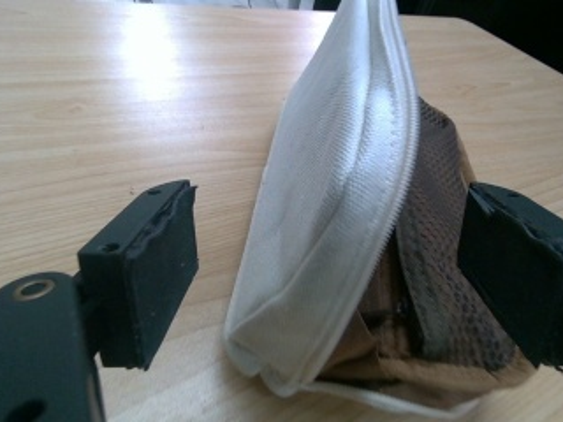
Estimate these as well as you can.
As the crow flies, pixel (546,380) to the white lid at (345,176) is 16.7 centimetres.
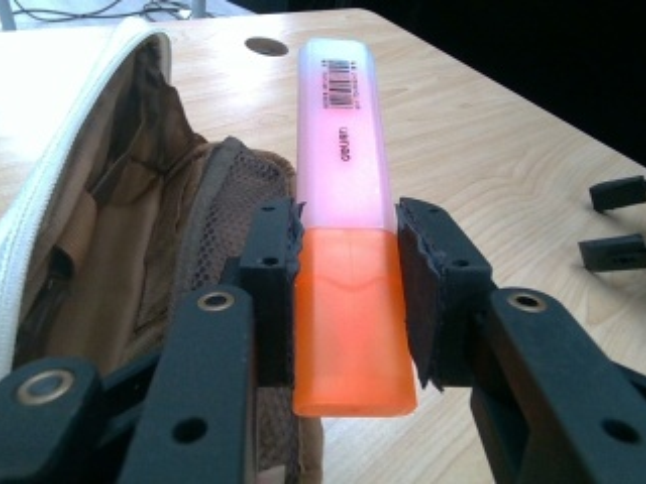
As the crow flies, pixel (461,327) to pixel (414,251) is 1.8 centimetres.
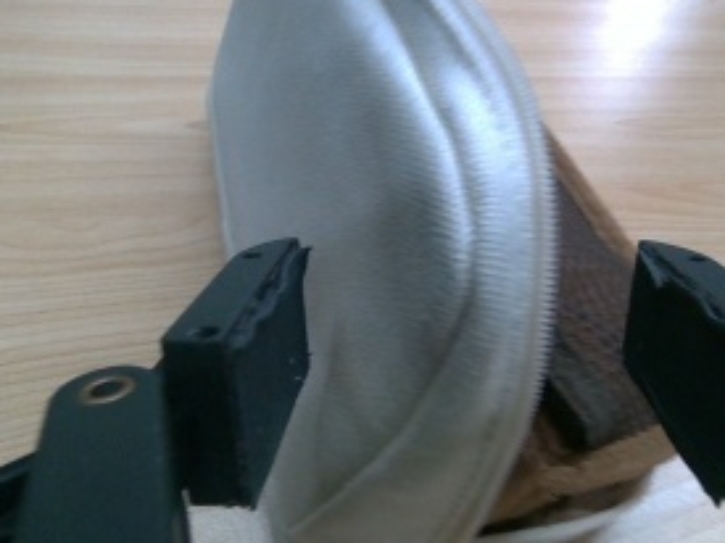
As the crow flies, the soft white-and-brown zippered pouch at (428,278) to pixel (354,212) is 2.8 centimetres.
